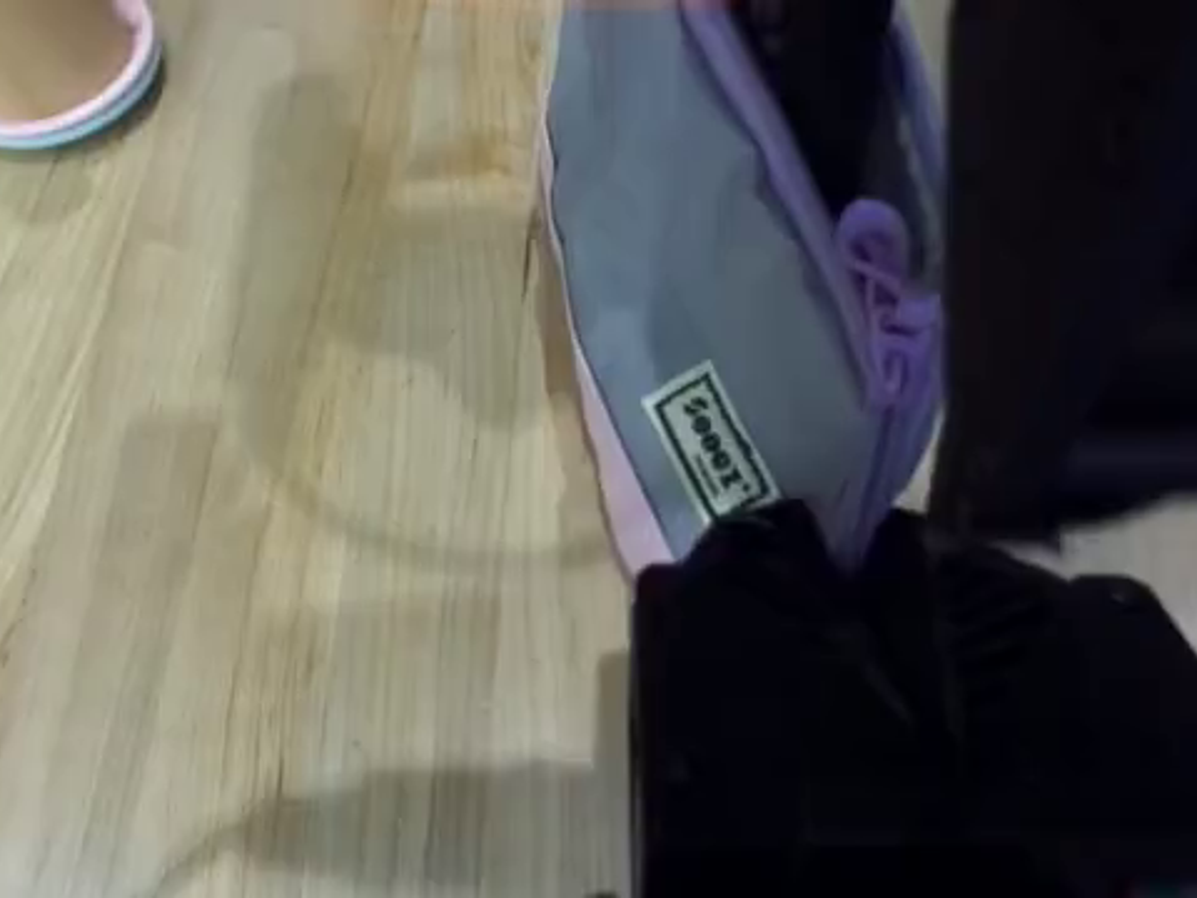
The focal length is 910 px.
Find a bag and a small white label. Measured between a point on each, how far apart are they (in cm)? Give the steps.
Bag: pixel (756, 320), depth: about 20.7 cm
Small white label: pixel (724, 470), depth: about 22.0 cm
Difference in the image plane: about 3.5 cm
Depth difference = 22.0 - 20.7 = 1.3 cm
Total distance = sqrt(difference in the image plane^2 + depth difference^2) = sqrt(3.5^2 + 1.3^2) = 3.7 cm
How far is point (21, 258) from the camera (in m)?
0.305
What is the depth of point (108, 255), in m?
0.305
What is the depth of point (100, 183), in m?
0.317
